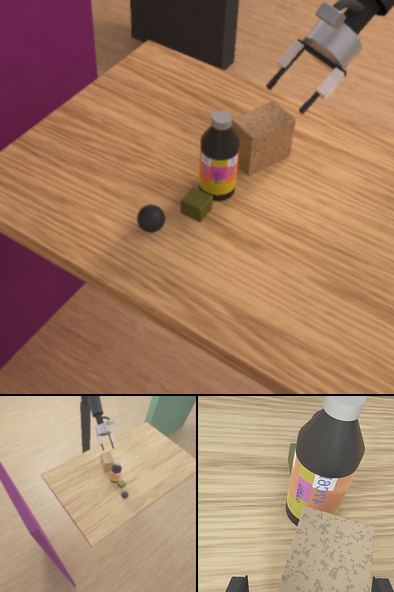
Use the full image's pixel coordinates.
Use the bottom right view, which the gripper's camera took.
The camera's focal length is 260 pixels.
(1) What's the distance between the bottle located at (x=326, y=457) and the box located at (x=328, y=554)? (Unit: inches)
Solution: 3.0 inches
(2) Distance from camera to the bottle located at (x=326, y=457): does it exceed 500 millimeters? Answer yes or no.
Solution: No
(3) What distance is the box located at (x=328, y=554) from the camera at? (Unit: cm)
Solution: 18.0 centimeters
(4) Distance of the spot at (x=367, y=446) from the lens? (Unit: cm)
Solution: 39.3 centimeters
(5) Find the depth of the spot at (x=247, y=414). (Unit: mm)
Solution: 399 millimeters
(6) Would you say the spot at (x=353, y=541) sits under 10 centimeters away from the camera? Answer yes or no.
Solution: No
